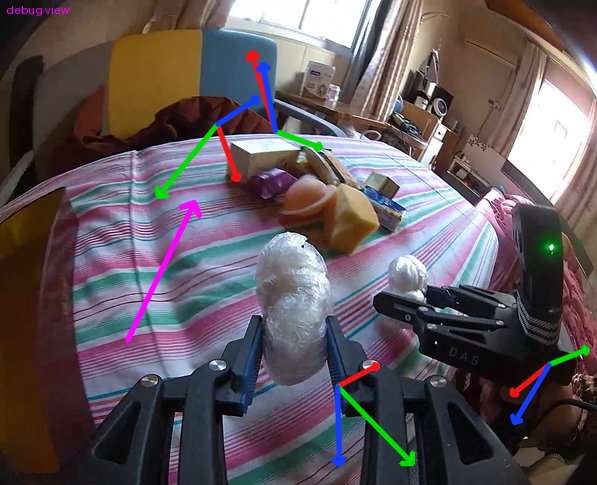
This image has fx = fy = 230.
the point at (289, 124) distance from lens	56 inches.
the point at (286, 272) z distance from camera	4 inches.
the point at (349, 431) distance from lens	5 inches.
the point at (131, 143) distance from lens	19 inches.
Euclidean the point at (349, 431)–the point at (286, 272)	5 inches.
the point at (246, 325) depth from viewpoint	7 inches.
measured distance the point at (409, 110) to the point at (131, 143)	92 inches.
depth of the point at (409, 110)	67 inches.
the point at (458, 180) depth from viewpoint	81 inches.
